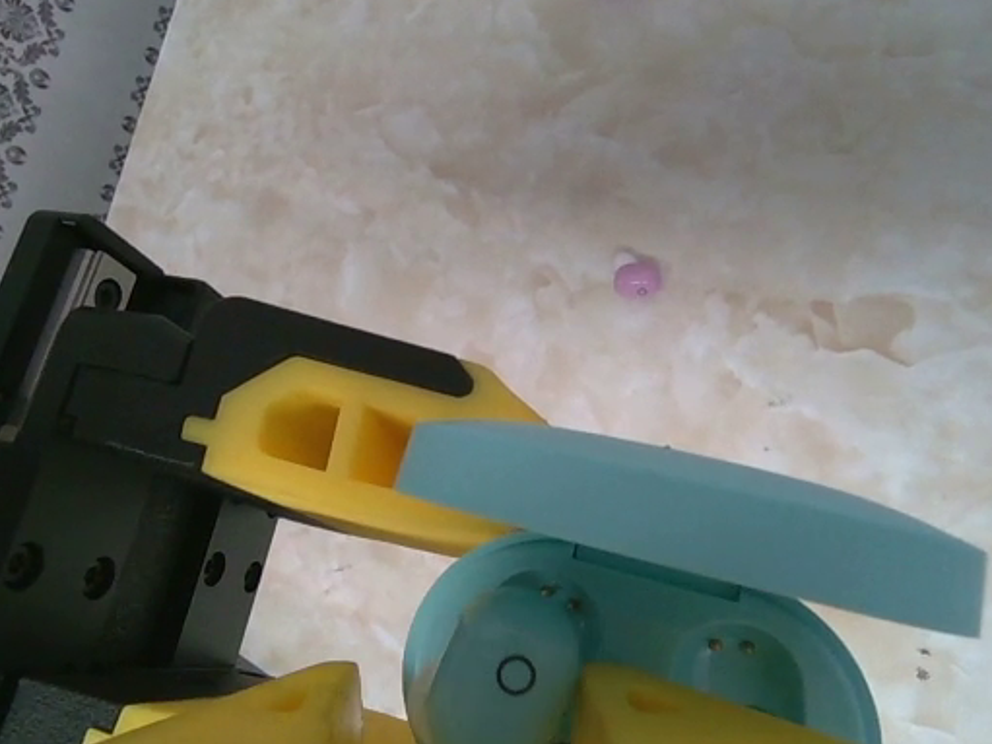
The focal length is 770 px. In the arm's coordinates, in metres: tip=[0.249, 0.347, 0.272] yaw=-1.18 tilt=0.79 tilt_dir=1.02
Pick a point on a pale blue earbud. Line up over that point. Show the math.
Pale blue earbud: at (511, 665)
Where the gripper would land: (467, 699)
Gap right in the picture: about 0.006 m
Gap up in the picture: about 0.004 m
Picture right, in the arm's axes = (cos(yaw), sin(yaw)) = (cos(-1.18), sin(-1.18)) = (0.381, -0.925)
Picture up, in the arm's axes = (-sin(yaw), cos(yaw)) = (0.925, 0.381)
Move = gap right * picture right + gap up * picture up = 0.006 * (0.381, -0.925) + 0.004 * (0.925, 0.381) = (0.006, -0.004) m
New position = tip + move = (0.249, 0.347) + (0.006, -0.004) = (0.255, 0.343) m
Distance to move = sqrt(0.006^2 + (-0.004)^2) = 0.007 m
Lined up before moving (within 0.02 m)? 0.007 < 0.02, so yes
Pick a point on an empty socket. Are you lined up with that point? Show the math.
Empty socket: at (738, 655)
Where the gripper would land: (467, 699)
Gap right in the picture: about 0.029 m
Gap up in the picture: about 0.005 m
Picture right, in the arm's axes = (cos(yaw), sin(yaw)) = (cos(-1.18), sin(-1.18)) = (0.381, -0.925)
Picture up, in the arm's axes = (-sin(yaw), cos(yaw)) = (0.925, 0.381)
Move = gap right * picture right + gap up * picture up = 0.029 * (0.381, -0.925) + 0.005 * (0.925, 0.381) = (0.016, -0.025) m
New position = tip + move = (0.249, 0.347) + (0.016, -0.025) = (0.265, 0.322) m
Distance to move = sqrt(0.016^2 + (-0.025)^2) = 0.030 m
Lined up (within 0.02 m)? 0.030 >= 0.02, so no
